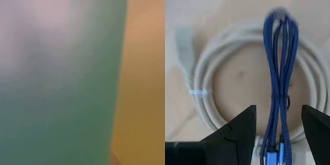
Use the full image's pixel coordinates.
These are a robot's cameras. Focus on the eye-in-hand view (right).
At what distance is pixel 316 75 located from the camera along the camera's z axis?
0.135m

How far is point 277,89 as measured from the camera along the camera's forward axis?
12.8 centimetres

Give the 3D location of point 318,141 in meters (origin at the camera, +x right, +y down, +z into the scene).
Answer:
(0.038, 0.032, 0.076)

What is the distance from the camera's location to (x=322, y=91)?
135mm

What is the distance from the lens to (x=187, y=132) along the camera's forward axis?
0.174m

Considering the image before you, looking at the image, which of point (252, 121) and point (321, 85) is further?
point (321, 85)

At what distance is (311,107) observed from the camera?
0.095 metres

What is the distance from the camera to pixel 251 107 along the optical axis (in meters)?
0.100

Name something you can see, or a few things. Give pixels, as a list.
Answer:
- coiled beige cable [209, 87]
- bundled blue cable [280, 82]

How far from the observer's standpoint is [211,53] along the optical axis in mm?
150

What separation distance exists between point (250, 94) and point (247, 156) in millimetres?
78

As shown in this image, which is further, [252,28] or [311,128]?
[252,28]

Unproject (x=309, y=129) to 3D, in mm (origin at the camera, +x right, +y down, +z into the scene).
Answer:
(38, 29, 87)

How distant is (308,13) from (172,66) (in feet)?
0.470

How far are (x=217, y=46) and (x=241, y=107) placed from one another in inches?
2.58

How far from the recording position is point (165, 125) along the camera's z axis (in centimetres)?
17.8

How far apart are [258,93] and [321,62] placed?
6.7 centimetres

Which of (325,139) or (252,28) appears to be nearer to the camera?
(325,139)
